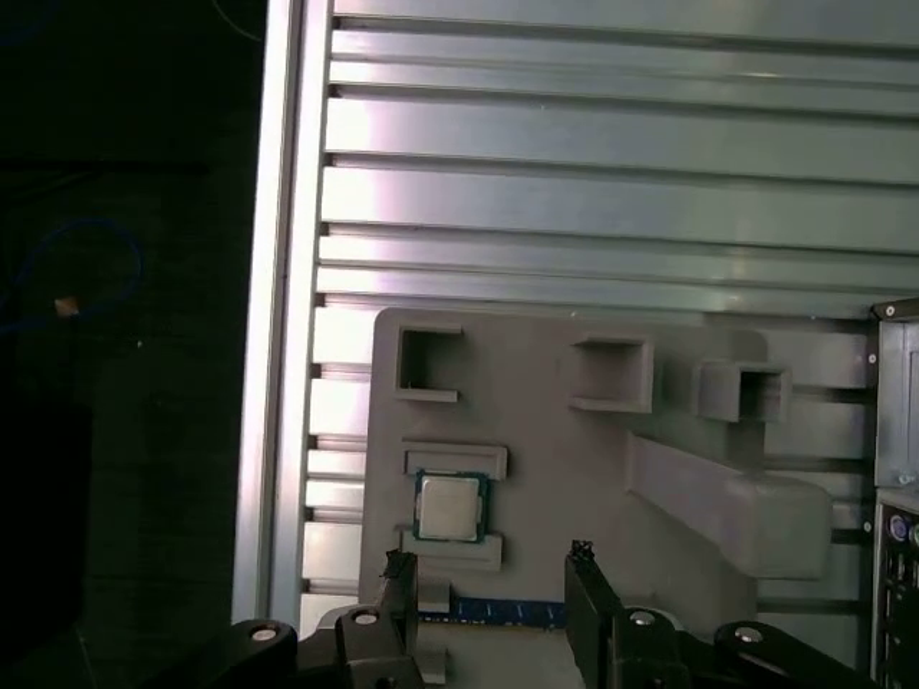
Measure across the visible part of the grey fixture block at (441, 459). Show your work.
True span ≈ 5.3 cm
Edges: (405, 458), (506, 463)
Span in the image = √((506 − 405)² + (463 − 458)²) = 101 px
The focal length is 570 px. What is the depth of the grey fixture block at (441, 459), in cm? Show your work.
Distance from the camera = focal length × true span ÷ span in the image = 570 × 5.3 ÷ 101 = 29.9 cm
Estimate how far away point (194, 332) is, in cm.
115.9
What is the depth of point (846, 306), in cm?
32.0
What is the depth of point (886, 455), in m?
0.308
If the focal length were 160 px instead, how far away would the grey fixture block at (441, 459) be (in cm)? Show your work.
Distance from the camera = focal length × true span ÷ span in the image = 160 × 5.3 ÷ 101 = 8.4 cm
